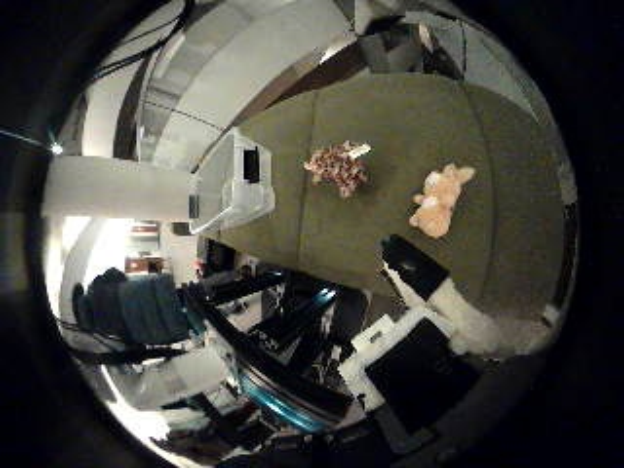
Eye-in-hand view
For this image, determine the depth of the spot at pixel (324, 231).
A) 0.174m
B) 0.435m
C) 0.110m
D) 0.275m
B
Which is at less depth: the spot at pixel (355, 168) or the white open box seen at (234, 186)?
A) the white open box seen at (234, 186)
B) the spot at pixel (355, 168)
B
Given the spot at pixel (188, 264) and the spot at pixel (392, 143), return the one closer to the camera.
A) the spot at pixel (188, 264)
B) the spot at pixel (392, 143)
B
Q: distance between the spot at pixel (324, 231) and the white open box seen at (234, 186)?
A) 0.882m
B) 0.503m
C) 0.164m
D) 0.287m
D
how far between the spot at pixel (336, 190) and the spot at pixel (178, 199)
A) 0.332m
B) 0.153m
C) 0.725m
D) 1.579m
D
